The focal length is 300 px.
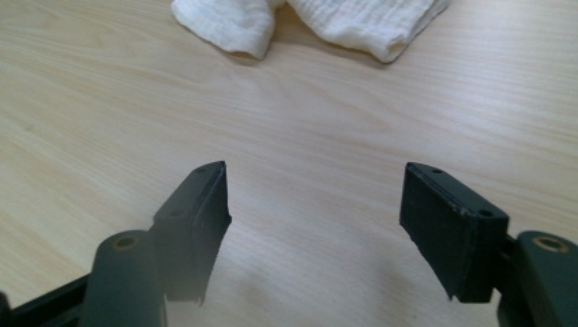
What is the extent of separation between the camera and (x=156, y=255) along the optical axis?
65 millimetres

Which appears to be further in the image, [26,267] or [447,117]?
[447,117]

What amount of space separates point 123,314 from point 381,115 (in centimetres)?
15.4

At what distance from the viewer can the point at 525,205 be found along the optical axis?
12.9 cm

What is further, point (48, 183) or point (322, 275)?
point (48, 183)

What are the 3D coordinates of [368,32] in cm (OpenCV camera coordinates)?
(5.3, -8.7, 19.6)

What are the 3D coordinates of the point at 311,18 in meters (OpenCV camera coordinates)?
(0.016, -0.102, 0.207)

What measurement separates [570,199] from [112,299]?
17.2 cm

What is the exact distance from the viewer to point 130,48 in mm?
237

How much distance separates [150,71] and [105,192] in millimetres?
103

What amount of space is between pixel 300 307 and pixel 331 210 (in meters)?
0.043

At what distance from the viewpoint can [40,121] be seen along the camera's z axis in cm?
19.0

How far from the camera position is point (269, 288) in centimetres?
11.6

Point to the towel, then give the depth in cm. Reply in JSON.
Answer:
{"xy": [314, 22], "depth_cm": 20.8}

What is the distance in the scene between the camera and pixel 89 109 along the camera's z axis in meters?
0.193

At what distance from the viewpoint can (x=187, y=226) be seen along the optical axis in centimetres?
6.6

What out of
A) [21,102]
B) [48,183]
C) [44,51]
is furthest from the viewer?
[44,51]

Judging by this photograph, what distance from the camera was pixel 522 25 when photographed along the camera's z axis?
8.37 inches
